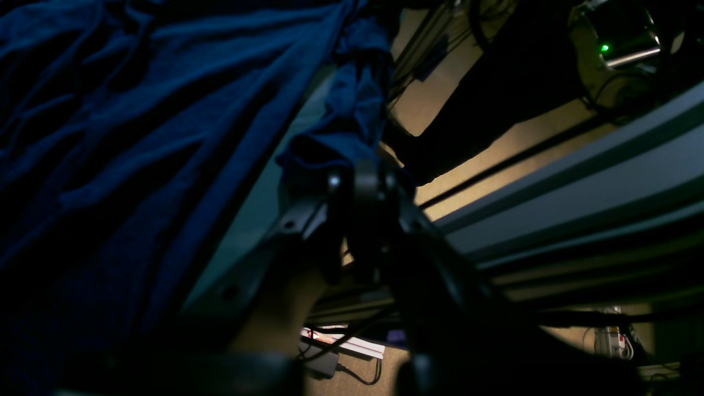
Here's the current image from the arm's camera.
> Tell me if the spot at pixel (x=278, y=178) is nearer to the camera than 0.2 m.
no
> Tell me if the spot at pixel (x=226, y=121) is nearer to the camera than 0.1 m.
no
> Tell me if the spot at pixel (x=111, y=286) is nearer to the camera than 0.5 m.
yes
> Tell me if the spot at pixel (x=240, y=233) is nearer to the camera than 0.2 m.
no
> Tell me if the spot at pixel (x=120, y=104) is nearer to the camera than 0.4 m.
yes
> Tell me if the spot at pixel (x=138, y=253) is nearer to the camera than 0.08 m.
no
